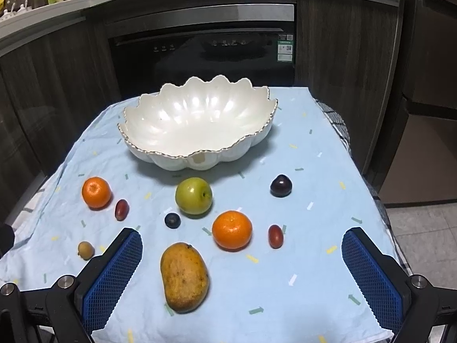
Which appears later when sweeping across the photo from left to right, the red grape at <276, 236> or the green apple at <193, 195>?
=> the red grape
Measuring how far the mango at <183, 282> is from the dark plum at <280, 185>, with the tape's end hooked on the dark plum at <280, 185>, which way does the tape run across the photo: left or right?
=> left
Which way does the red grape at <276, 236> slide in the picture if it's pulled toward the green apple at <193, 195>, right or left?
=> left
